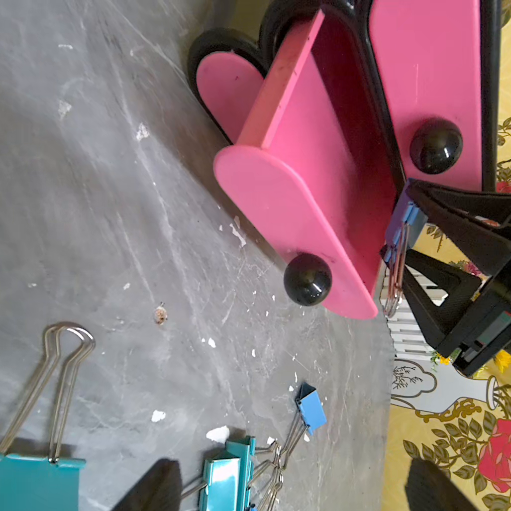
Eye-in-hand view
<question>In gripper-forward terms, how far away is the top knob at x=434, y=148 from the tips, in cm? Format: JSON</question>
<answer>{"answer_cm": 15.3}</answer>
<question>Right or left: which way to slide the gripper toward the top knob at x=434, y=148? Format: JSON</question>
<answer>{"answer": "right"}</answer>
